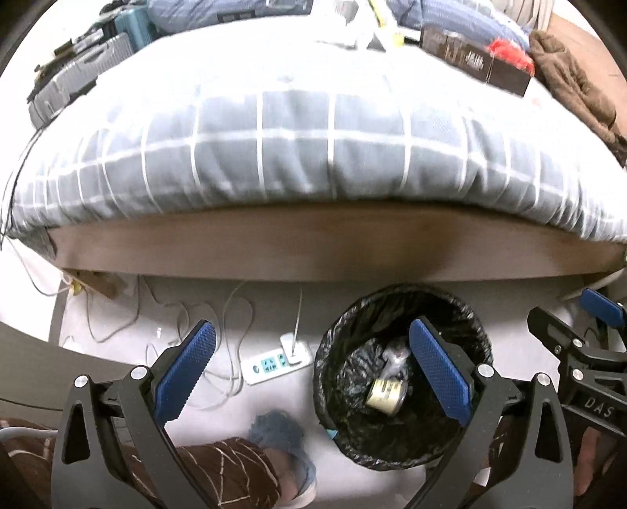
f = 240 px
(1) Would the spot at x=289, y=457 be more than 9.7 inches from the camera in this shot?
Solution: yes
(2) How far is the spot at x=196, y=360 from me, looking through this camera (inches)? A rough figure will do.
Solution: 3 inches
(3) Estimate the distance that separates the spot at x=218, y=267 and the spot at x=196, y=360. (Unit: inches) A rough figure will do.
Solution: 10 inches
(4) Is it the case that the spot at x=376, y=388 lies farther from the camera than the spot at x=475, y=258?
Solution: yes
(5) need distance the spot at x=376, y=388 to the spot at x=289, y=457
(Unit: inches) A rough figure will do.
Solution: 10 inches
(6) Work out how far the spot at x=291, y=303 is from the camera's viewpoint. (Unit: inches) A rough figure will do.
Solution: 23 inches
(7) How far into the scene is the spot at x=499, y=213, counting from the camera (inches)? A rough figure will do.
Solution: 8 inches
